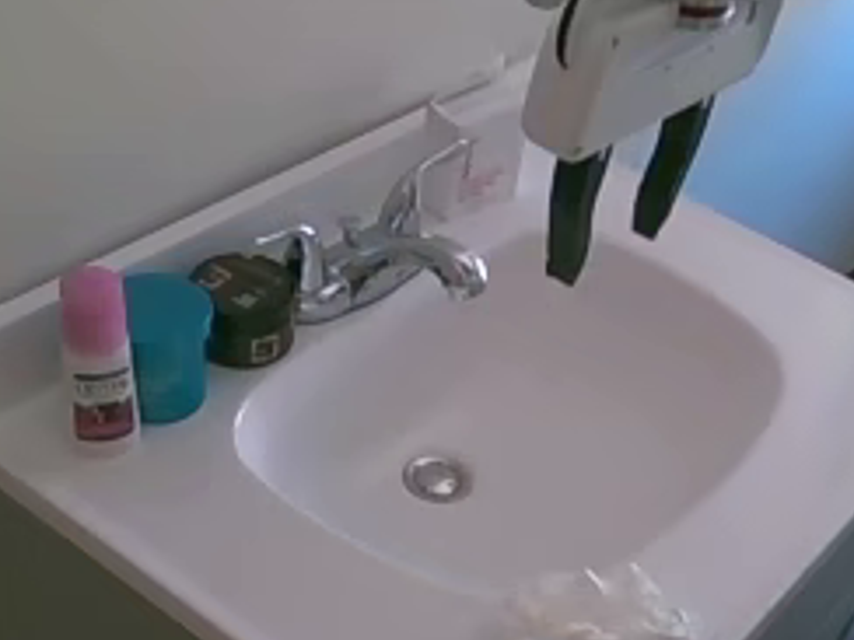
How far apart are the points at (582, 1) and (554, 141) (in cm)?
6.9
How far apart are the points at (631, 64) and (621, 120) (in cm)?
2.9
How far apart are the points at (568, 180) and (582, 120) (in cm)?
6.7
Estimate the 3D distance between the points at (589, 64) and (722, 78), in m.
0.152
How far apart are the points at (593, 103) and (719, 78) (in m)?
0.136
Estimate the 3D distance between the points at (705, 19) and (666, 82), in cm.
3.9
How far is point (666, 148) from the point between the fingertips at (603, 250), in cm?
7.0
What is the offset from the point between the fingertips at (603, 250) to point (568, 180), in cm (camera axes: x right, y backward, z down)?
-2.6, 8.0, -2.4
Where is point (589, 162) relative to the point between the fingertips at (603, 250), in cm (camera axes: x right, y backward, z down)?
-1.6, 9.9, -2.9
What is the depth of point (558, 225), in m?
0.769
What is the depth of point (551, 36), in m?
0.668
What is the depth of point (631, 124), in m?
0.722
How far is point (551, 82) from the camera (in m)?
0.675
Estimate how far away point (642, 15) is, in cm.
67.2
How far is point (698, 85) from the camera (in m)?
0.762
